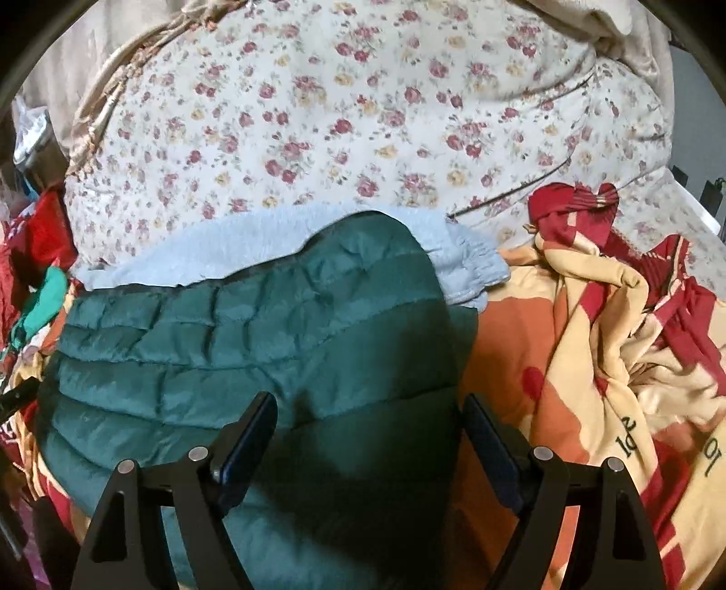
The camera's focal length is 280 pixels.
- the surface at (384, 410) depth from viewpoint: 115 mm.
- depth to the surface at (541, 456): 64 mm.
- the surface at (180, 231) distance from viewpoint: 388 mm.
- closest to lens, the surface at (503, 166) or the surface at (242, 486): The surface at (242, 486).
- the surface at (379, 120) z-depth: 322 mm.
- measured depth of the surface at (504, 113): 295 mm.
